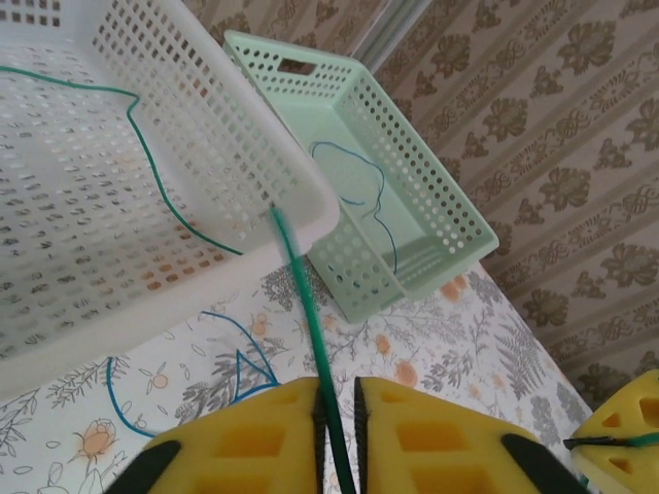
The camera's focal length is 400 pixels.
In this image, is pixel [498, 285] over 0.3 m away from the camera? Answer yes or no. yes
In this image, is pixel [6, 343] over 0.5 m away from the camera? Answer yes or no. no
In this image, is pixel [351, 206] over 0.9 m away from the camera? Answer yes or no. no
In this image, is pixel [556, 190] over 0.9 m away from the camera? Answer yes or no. no
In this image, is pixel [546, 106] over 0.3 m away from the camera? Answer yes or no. yes
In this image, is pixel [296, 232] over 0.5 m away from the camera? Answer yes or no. no
